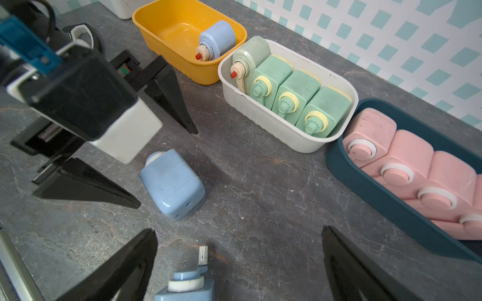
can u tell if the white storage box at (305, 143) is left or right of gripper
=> right
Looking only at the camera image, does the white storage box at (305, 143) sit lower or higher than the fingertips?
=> higher
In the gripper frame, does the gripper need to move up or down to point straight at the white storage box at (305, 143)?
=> down
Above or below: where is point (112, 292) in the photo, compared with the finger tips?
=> below
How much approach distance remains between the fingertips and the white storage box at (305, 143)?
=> about 19.0 centimetres
